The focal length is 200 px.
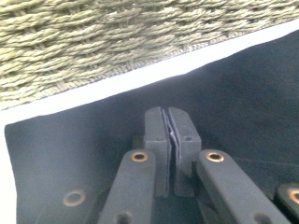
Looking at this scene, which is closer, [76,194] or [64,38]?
[76,194]

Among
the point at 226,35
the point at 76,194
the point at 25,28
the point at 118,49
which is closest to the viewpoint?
the point at 76,194

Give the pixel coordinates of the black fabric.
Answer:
(252,107)

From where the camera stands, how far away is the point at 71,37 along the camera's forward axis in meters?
0.130

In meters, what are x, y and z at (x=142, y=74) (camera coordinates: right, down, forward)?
(-0.006, -0.031, 0.169)

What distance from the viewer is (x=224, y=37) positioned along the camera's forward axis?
0.179m

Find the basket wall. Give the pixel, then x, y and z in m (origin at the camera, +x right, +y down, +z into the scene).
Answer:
(88,42), at (-0.042, -0.047, 0.137)

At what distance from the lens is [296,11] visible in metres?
0.186

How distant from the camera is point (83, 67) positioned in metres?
0.150

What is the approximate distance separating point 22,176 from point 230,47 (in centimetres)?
18.7

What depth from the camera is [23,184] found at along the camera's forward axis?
0.334ft

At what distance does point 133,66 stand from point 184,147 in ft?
0.347

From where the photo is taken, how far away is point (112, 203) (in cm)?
5.1

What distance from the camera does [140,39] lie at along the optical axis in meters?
0.150

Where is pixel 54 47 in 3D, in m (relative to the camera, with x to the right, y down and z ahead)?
(-0.062, -0.042, 0.131)

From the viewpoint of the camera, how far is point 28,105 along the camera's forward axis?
5.97 inches

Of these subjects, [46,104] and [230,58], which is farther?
[230,58]

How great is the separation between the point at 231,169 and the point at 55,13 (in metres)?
0.122

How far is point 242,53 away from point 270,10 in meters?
0.041
